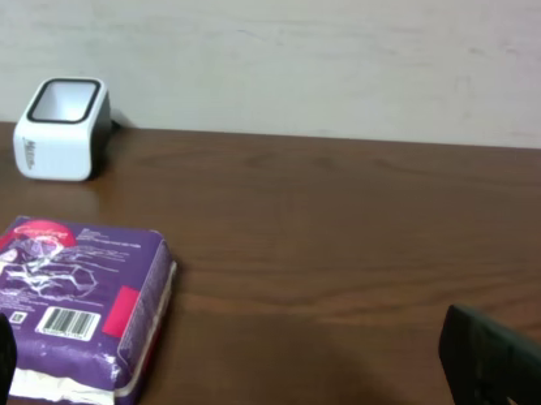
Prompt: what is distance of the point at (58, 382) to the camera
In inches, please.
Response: 8.6in

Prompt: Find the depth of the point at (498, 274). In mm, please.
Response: 380mm

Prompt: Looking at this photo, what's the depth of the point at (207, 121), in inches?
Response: 22.9in

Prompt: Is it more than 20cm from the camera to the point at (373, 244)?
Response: Yep

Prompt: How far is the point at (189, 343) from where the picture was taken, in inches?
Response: 11.5in

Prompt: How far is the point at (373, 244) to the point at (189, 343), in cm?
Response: 19.6cm

